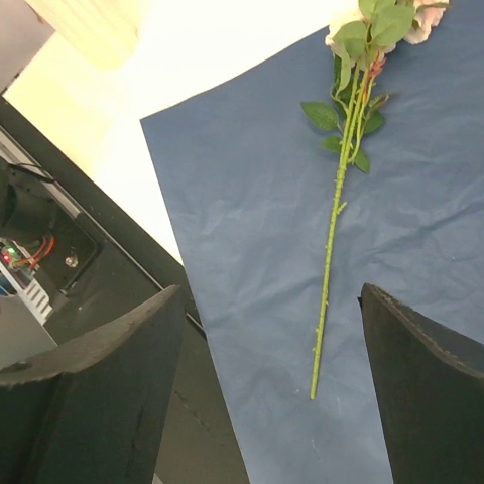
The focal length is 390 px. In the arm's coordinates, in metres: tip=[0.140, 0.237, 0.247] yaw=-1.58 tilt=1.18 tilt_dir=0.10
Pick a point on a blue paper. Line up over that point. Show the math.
Blue paper: pixel (471, 219)
Where the gripper would land: (343, 332)
Offset right in the picture ≈ 0.122 m
Offset up in the picture ≈ 0.098 m
Picture right, in the arm's axes = (cos(yaw), sin(yaw)) = (cos(-1.58), sin(-1.58)) = (-0.009, -1.000)
Picture up, in the arm's axes = (-sin(yaw), cos(yaw)) = (1.000, -0.009)
Move = offset right * picture right + offset up * picture up = 0.122 * (-0.009, -1.000) + 0.098 * (1.000, -0.009) = (0.097, -0.123) m
Goal = tip + move = (0.140, 0.237) + (0.097, -0.123) = (0.237, 0.114) m
Length of the move = sqrt(0.097^2 + (-0.123)^2) = 0.157 m
Lined up before moving (within 0.02 m)? 0.157 >= 0.02, so no
